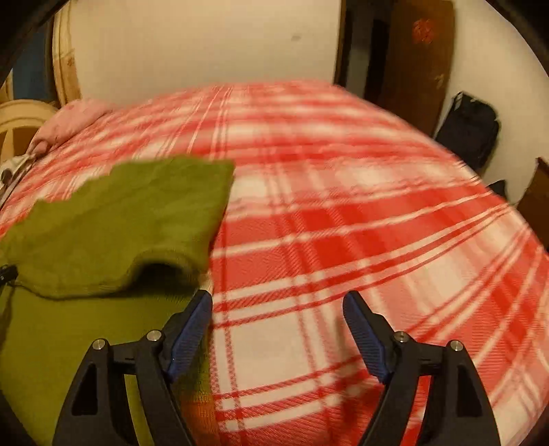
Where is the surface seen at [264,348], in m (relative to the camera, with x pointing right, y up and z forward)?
(-0.008, -0.068, 0.113)

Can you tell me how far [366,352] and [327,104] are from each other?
65.2 centimetres

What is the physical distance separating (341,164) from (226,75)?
1.869 m

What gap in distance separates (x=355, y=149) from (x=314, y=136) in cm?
7.5

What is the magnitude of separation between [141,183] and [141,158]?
12.0 centimetres

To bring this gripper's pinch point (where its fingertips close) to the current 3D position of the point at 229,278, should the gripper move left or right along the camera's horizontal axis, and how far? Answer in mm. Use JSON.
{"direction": "left", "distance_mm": 35}

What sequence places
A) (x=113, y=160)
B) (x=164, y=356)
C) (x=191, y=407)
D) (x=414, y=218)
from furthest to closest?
(x=113, y=160)
(x=414, y=218)
(x=191, y=407)
(x=164, y=356)

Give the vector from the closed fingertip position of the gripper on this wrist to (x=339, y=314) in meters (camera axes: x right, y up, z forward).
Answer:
(0.041, -0.016, 0.001)

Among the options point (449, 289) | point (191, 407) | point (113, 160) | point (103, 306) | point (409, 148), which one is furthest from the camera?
point (409, 148)

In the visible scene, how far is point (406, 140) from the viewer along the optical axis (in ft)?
1.271

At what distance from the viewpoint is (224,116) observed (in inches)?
16.04

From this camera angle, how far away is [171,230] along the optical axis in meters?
0.156

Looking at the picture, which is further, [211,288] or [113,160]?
[113,160]

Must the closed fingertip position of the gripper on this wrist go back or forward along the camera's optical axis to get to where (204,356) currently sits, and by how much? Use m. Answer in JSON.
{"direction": "back", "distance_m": 0.023}

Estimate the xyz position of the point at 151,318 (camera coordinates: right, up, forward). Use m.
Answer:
(-0.083, -0.055, 0.115)

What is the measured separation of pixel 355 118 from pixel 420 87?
79.49 inches

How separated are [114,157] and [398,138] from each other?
0.623 meters

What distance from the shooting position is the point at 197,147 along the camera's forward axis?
288 mm

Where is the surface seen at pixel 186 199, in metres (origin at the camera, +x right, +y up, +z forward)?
(-0.086, 0.035, 0.187)

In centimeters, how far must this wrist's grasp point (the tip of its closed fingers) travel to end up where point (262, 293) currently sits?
1.6

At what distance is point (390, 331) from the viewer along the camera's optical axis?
74mm

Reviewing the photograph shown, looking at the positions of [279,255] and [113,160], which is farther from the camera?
[113,160]

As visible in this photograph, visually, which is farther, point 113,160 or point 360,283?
point 113,160

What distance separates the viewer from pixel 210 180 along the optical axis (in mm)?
204

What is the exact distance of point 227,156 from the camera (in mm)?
272

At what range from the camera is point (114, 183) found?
0.216 meters

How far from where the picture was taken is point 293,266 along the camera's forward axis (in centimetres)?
15.8
